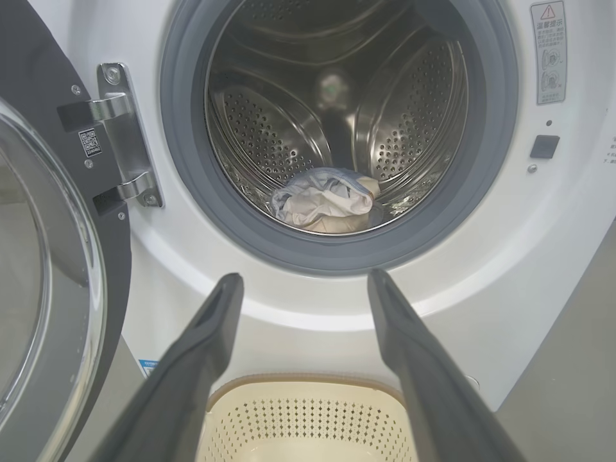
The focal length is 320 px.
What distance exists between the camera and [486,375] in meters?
0.430

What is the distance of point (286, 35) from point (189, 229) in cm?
37.2

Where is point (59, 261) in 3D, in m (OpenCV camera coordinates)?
(-0.178, 0.022, 0.222)

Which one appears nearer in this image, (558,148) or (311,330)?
(558,148)

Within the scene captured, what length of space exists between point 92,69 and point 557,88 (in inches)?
15.38

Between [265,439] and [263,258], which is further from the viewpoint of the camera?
[265,439]

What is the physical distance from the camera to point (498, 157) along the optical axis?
0.282 meters

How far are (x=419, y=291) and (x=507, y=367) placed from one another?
184mm

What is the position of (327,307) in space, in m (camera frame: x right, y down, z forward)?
(0.025, 0.098, 0.400)

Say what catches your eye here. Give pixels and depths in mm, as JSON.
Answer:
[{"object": "metal hinge", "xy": [124, 135], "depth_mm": 274}, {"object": "steel drum", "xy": [339, 95], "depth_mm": 578}]

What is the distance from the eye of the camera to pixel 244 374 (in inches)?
17.90

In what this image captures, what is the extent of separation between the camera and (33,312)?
21.5 cm

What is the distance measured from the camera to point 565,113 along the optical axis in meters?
0.257

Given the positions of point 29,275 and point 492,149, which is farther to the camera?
point 492,149

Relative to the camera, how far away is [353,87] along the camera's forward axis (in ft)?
1.850

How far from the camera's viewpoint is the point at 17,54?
0.180m

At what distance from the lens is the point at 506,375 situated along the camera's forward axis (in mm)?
428

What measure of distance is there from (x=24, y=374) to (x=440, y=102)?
640 millimetres
